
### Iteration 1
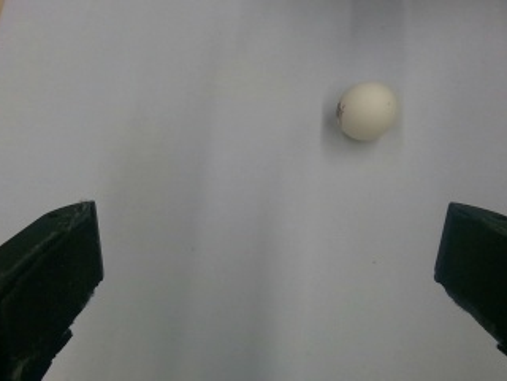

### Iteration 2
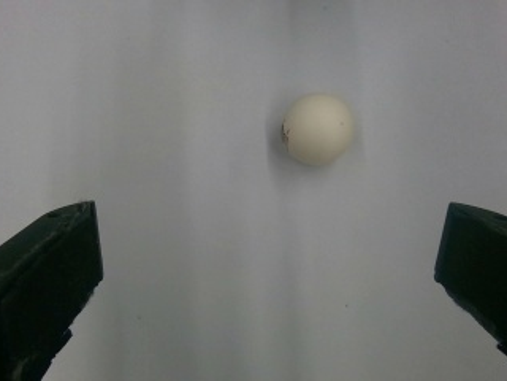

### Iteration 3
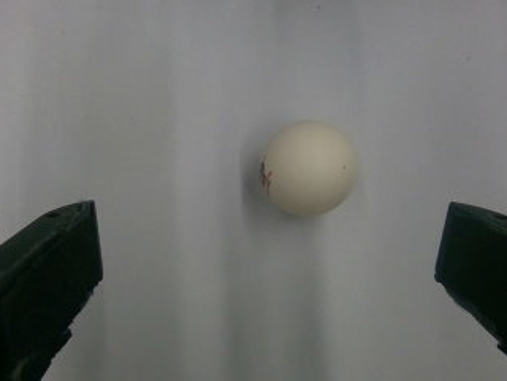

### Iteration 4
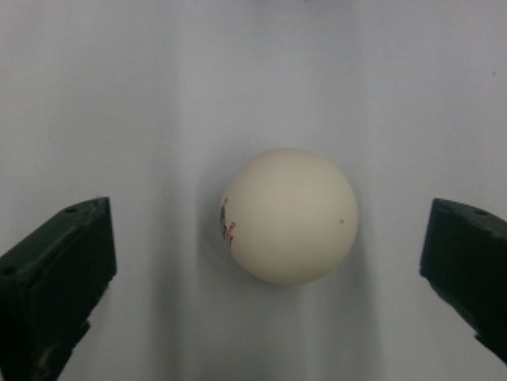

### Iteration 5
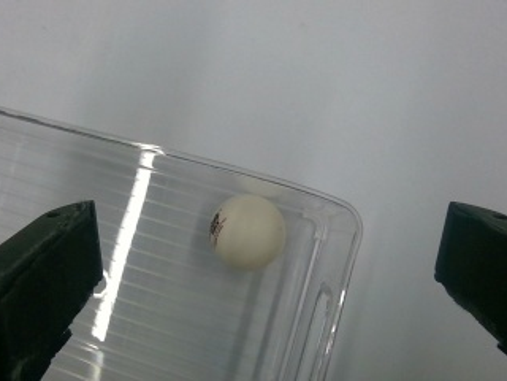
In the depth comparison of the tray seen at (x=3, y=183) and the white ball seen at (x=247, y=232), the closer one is the white ball.
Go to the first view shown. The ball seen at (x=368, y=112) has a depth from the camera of 9.0in.
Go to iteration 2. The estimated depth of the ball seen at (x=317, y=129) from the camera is 7.2in.
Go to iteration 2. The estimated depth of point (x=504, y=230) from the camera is 2.8in.
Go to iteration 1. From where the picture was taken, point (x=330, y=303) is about 9.2in away.
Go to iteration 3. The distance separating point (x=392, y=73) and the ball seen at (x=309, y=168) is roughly 3.2in.
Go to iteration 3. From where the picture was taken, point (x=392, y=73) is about 6.9in away.
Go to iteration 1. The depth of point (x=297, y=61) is 11.4in.
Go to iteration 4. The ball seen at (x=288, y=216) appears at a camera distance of 3.6in.
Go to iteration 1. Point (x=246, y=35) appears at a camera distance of 11.9in.
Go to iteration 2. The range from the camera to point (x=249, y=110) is 8.9in.
